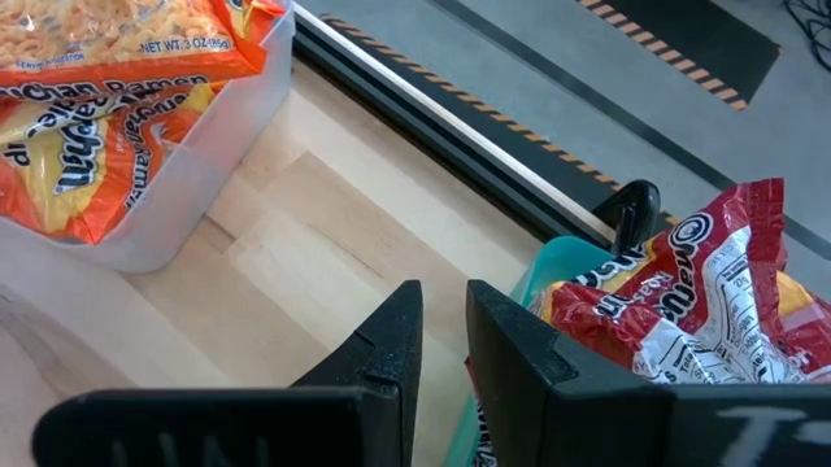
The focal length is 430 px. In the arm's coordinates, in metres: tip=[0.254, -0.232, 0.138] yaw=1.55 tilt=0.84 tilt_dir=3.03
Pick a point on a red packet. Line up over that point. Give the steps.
Red packet: at (682, 292)
Spot straight below the gripper: (407, 381)
Error right in the picture ≈ 0.076 m
Error up in the picture ≈ 0.011 m
Picture right, in the arm's axes = (cos(yaw), sin(yaw)) = (cos(1.55), sin(1.55)) = (0.021, 1.000)
Picture up, in the arm's axes = (-sin(yaw), cos(yaw)) = (-1.000, 0.021)
Move = error right × picture right + error up × picture up = 0.076 × (0.021, 1.000) + 0.011 × (-1.000, 0.021) = (-0.009, 0.076) m
Target = tip + move = (0.254, -0.232) + (-0.009, 0.076) = (0.245, -0.156) m
Distance to move = √((-0.009)² + 0.076²) = 0.077 m
Lined up to begin with (within 0.02 m)? 0.077 ≥ 0.02, so no
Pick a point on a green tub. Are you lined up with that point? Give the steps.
Green tub: at (545, 265)
Spot straight below the gripper: (407, 381)
Error right in the picture ≈ 0.064 m
Error up in the picture ≈ 0.048 m
Picture right, in the arm's axes = (cos(yaw), sin(yaw)) = (cos(1.55), sin(1.55)) = (0.021, 1.000)
Picture up, in the arm's axes = (-sin(yaw), cos(yaw)) = (-1.000, 0.021)
Move = error right × picture right + error up × picture up = 0.064 × (0.021, 1.000) + 0.048 × (-1.000, 0.021) = (-0.047, 0.065) m
Target = tip + move = (0.254, -0.232) + (-0.047, 0.065) = (0.207, -0.167) m
Distance to move = √((-0.047)² + 0.065²) = 0.080 m
Lined up (within 0.02 m)? 0.080 ≥ 0.02, so no
